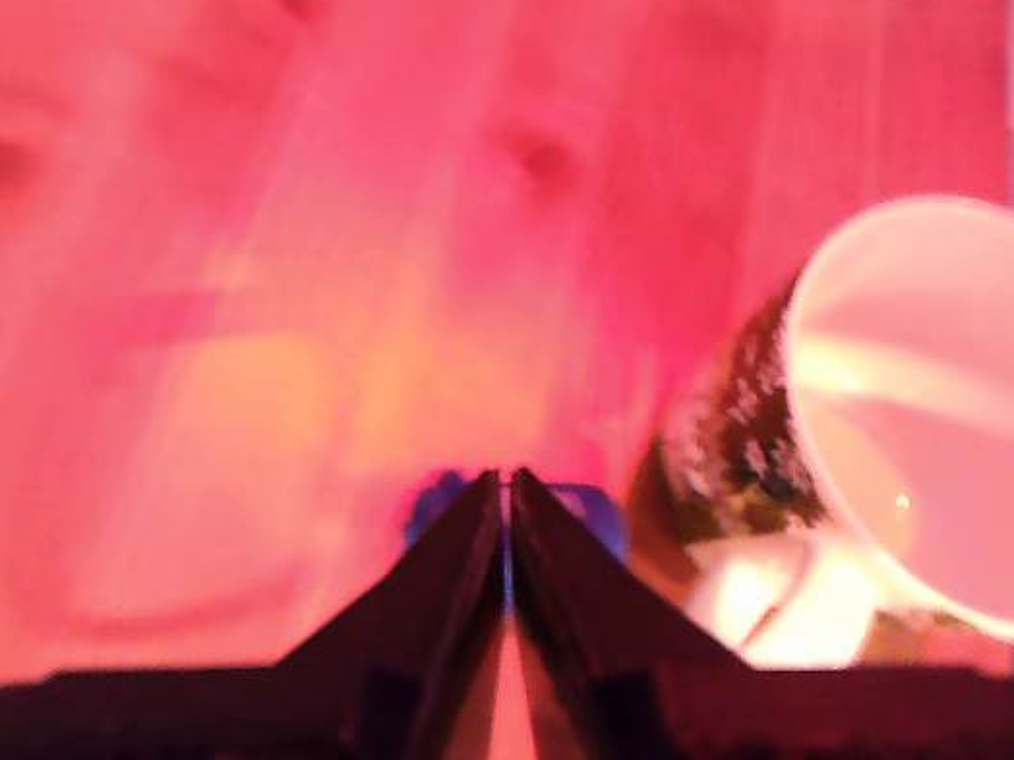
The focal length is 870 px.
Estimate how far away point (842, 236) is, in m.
0.17
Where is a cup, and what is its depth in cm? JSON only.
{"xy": [869, 459], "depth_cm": 22.4}
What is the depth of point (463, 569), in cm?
9.5
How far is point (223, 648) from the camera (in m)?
0.20
